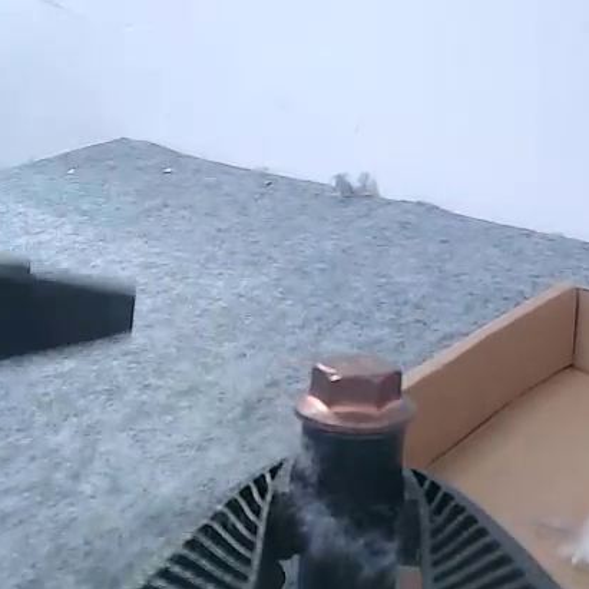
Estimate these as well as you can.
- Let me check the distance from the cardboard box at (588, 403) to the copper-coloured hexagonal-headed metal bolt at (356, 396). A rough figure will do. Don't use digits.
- Eighteen centimetres.
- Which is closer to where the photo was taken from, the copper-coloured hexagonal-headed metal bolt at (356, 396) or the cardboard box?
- The copper-coloured hexagonal-headed metal bolt.
